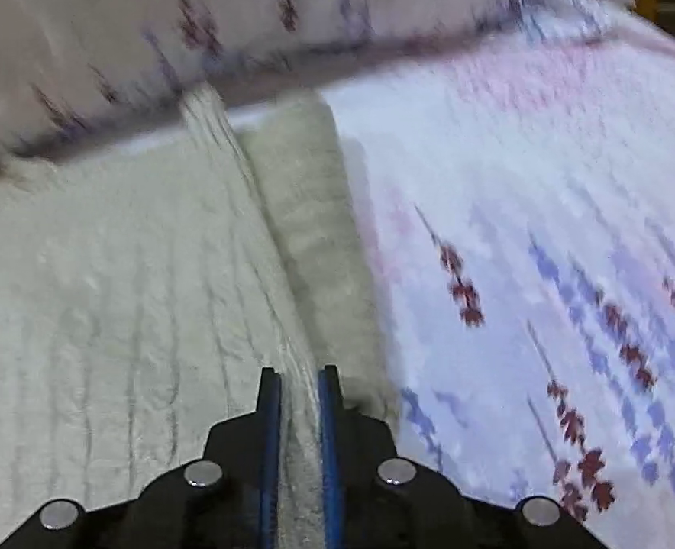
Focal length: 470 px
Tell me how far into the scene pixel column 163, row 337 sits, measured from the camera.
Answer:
16.0 centimeters
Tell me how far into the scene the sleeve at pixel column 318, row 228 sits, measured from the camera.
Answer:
17.9 centimeters
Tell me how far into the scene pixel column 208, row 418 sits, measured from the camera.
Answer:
13.9 centimeters
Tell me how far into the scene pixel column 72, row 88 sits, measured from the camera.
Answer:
22.6 centimeters
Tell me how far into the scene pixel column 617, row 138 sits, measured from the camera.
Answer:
21.4 centimeters
